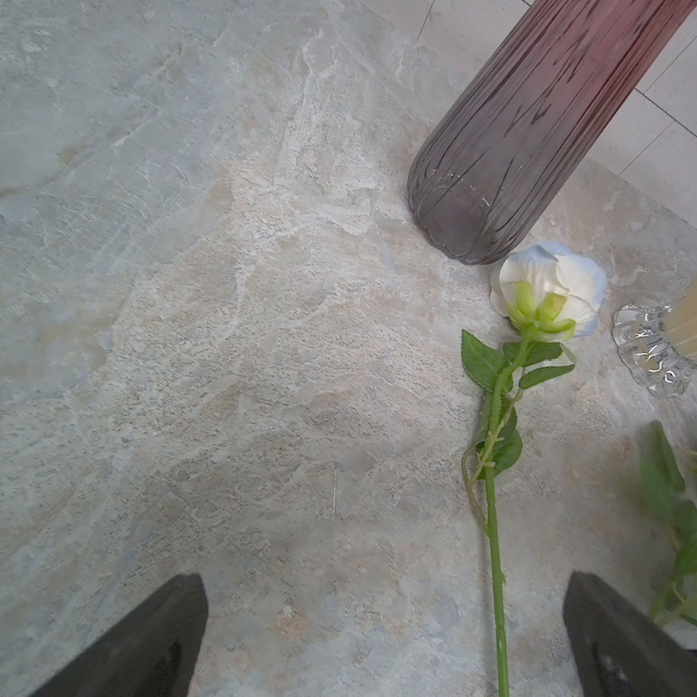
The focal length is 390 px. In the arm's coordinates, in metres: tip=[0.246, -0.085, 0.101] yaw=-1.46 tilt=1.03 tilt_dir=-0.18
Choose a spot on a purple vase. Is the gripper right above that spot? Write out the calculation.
Purple vase: at (505, 148)
Where the gripper would land: (293, 587)
Offset right in the picture ≈ 0.090 m
Offset up in the picture ≈ 0.229 m
Picture right, in the arm's axes = (cos(yaw), sin(yaw)) = (cos(-1.46), sin(-1.46)) = (0.111, -0.994)
Picture up, in the arm's axes = (-sin(yaw), cos(yaw)) = (0.994, 0.111)
Move = offset right · picture right + offset up · picture up = 0.090 · (0.111, -0.994) + 0.229 · (0.994, 0.111) = (0.238, -0.064) m
Goal = tip + move = (0.246, -0.085) + (0.238, -0.064) = (0.484, -0.149) m
Length of the move = √(0.238² + (-0.064)²) = 0.246 m
Lined up (within 0.02 m)? 0.246 ≥ 0.02, so no
